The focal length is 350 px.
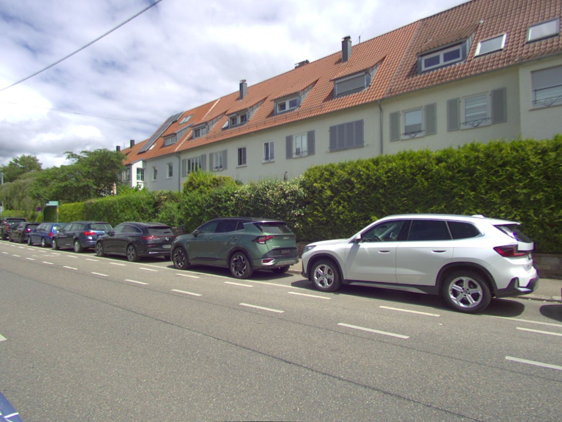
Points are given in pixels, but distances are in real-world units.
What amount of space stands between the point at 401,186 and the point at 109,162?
2871 cm

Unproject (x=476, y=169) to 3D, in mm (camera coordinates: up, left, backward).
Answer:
(1043, -5090, -9456)

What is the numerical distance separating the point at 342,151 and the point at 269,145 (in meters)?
6.06

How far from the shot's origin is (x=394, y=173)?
10.6 metres

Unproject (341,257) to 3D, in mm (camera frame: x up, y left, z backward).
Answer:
(-937, -1249, -7380)

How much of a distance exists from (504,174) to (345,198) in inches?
172

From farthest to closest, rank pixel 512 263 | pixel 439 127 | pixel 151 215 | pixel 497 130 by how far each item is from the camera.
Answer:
pixel 151 215, pixel 439 127, pixel 497 130, pixel 512 263

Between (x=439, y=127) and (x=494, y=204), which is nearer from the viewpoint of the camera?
(x=494, y=204)

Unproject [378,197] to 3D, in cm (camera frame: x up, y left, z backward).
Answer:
(39, -296, -1092)

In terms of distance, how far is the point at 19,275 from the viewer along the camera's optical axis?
8976mm

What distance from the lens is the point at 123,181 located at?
36980mm

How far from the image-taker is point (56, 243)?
57.9 feet

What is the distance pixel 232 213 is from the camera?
47.6ft

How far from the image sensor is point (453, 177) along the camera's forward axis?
9.75 meters

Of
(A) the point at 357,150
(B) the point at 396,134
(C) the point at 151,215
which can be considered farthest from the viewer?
(C) the point at 151,215

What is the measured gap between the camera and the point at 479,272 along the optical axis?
5.98 meters

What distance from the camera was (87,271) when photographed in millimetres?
9965

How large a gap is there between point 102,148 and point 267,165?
16.3 meters

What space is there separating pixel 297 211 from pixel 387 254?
588 centimetres

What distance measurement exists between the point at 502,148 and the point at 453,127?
8.74m

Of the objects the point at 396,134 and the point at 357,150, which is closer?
the point at 396,134

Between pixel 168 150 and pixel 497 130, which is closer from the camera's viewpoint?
pixel 497 130

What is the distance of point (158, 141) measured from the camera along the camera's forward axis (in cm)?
3820
